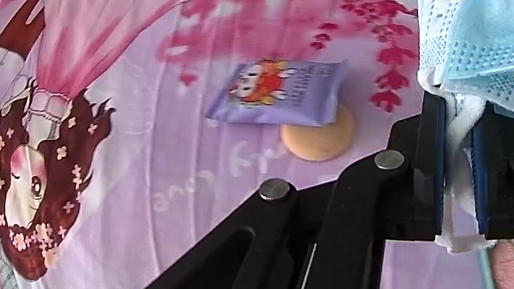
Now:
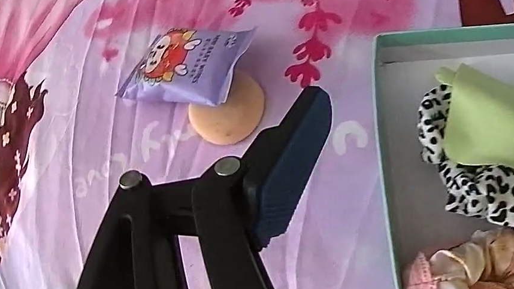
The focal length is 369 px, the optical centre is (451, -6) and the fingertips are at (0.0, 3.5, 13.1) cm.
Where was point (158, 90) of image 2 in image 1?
[255, 112]
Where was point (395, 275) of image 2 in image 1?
[486, 256]
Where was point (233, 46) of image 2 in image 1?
[327, 75]
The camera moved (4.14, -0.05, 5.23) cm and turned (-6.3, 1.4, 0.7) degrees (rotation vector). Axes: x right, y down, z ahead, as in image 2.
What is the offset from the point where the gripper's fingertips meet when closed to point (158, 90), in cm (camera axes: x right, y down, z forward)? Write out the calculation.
In image 1: (255, 112)
Lens distortion: too large to triangulate
Estimated depth ≈ 16.3 cm
Right of the camera ≈ -17.5 cm
Down from the camera ≈ 5.7 cm
Offset = (right, down, depth) - fingertips = (-17.5, 5.7, 16.3) - (0.0, 3.5, 13.1) = (-17.5, 2.2, 3.2) cm
Between the fingers? no
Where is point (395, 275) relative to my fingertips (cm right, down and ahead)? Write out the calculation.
In image 1: (486, 256)
Lens distortion: too large to triangulate
Estimated depth ≈ 12.8 cm
Right of the camera ≈ -2.5 cm
Down from the camera ≈ 12.6 cm
Offset = (right, down, depth) - fingertips = (-2.5, 12.6, 12.8) - (0.0, 3.5, 13.1) = (-2.5, 9.1, -0.3) cm
Between the fingers? no
